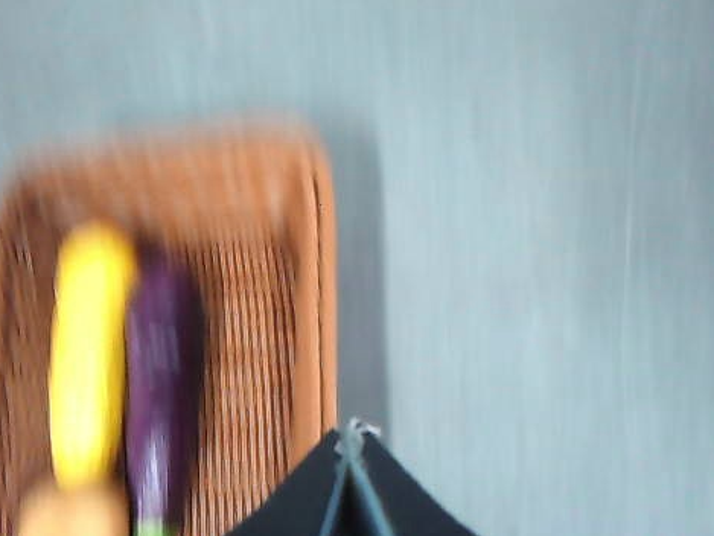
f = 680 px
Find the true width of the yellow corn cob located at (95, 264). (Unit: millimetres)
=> Roughly 38 millimetres.
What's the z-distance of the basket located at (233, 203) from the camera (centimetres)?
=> Estimated at 41.0 centimetres.
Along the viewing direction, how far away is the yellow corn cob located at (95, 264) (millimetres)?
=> It's 378 millimetres away.
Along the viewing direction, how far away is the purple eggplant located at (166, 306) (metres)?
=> Estimated at 0.364 metres.
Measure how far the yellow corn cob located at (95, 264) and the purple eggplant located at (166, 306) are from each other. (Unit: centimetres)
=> I'd say 5.1 centimetres.
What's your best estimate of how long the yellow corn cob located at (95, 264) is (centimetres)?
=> Best guess, 14.4 centimetres.
